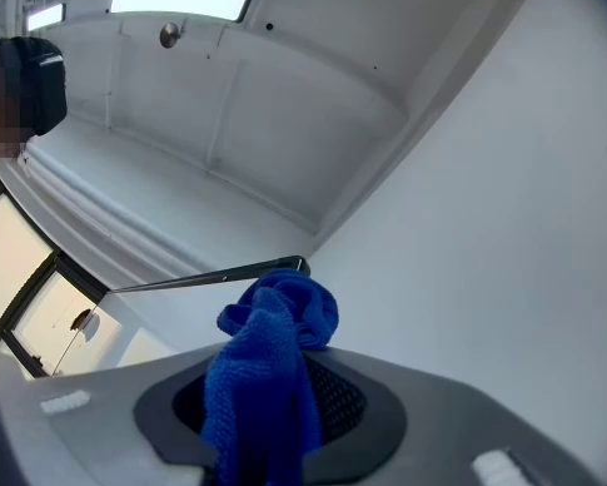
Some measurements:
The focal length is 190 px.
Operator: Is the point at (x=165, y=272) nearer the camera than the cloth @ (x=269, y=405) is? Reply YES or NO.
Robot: NO
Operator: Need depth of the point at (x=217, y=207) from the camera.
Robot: 1.66 m
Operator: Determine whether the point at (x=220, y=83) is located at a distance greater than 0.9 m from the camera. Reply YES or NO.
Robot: YES
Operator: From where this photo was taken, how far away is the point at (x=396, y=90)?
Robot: 1.24 m
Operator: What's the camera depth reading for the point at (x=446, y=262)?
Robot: 0.40 m
